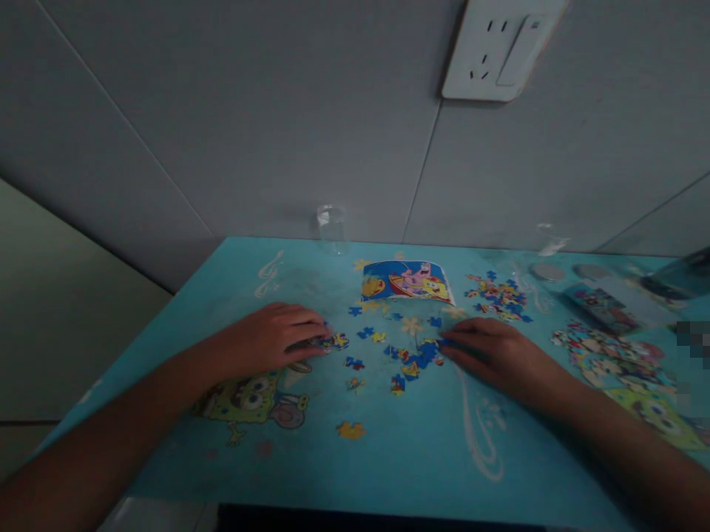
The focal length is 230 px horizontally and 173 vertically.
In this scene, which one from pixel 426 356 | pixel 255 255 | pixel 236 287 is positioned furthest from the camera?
pixel 255 255

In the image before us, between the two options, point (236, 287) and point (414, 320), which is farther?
point (236, 287)

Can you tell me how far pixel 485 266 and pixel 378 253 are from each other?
0.205 meters

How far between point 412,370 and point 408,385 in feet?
0.072

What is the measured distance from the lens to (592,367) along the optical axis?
0.287 metres

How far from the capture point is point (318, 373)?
282mm

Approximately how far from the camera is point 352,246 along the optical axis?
0.476 m

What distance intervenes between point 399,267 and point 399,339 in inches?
5.98

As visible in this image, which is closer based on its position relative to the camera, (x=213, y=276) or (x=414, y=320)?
(x=414, y=320)

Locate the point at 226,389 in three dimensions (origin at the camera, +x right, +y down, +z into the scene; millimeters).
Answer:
(-147, 189, 267)

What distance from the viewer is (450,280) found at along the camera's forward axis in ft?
1.321

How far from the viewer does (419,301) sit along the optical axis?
1.180 feet

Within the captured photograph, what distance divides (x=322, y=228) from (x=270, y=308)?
199mm

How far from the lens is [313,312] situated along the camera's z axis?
30.1 centimetres

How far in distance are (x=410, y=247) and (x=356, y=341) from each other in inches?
10.81

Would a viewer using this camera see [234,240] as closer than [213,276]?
No

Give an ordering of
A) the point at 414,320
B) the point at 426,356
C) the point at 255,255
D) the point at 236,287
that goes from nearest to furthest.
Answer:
the point at 426,356
the point at 414,320
the point at 236,287
the point at 255,255

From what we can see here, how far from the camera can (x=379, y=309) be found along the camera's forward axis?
353mm

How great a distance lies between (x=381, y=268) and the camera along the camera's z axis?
0.396 meters

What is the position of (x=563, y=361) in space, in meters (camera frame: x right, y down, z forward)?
(0.277, 0.168, 0.295)

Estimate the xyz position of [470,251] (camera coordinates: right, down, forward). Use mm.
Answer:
(234, -38, 460)

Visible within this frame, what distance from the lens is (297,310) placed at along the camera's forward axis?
293 millimetres

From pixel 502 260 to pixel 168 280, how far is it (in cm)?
75.9
